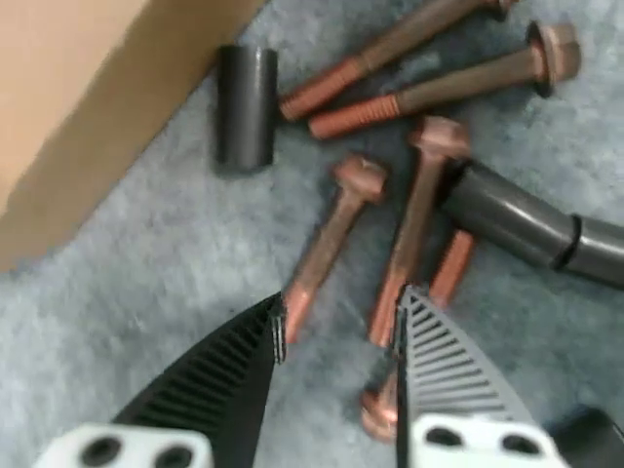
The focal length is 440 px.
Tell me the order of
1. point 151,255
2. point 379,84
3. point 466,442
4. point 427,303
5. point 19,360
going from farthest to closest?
point 19,360 → point 151,255 → point 379,84 → point 427,303 → point 466,442

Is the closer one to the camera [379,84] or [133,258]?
[379,84]

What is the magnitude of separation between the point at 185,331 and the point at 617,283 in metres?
0.141

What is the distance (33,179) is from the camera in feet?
0.369

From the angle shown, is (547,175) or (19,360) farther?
(19,360)

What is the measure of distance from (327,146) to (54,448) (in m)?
0.104

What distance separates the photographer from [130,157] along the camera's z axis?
14.8 cm

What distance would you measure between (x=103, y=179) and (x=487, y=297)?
0.429ft

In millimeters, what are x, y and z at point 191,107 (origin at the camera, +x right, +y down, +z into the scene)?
(-40, -41, 146)

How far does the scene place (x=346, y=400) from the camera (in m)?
0.159

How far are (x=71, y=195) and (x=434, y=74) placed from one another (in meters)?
0.116

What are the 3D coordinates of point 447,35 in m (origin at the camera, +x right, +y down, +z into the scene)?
(0.039, -0.056, 0.127)

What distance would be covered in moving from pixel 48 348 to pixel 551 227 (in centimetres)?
19.0

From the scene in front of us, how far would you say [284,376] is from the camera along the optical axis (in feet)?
0.529

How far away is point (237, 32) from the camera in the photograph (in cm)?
13.4

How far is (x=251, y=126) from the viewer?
130 mm

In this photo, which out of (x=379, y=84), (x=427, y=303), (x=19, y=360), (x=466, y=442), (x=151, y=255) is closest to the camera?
(x=466, y=442)

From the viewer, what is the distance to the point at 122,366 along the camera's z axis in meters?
0.175

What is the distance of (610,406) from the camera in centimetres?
14.1

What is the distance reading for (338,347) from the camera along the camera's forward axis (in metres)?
0.154

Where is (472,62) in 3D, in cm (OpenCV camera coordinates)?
(4.6, -4.8, 12.6)

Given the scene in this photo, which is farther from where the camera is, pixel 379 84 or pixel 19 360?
pixel 19 360

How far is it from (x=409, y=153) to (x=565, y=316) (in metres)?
0.070
